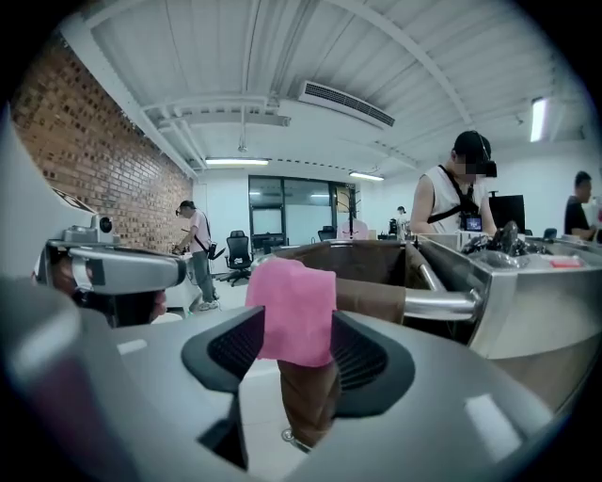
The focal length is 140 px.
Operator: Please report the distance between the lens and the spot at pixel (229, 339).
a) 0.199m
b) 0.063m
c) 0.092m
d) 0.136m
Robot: b)
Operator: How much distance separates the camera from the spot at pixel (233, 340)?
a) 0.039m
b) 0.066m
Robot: b)
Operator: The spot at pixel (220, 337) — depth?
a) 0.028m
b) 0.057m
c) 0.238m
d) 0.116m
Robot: b)
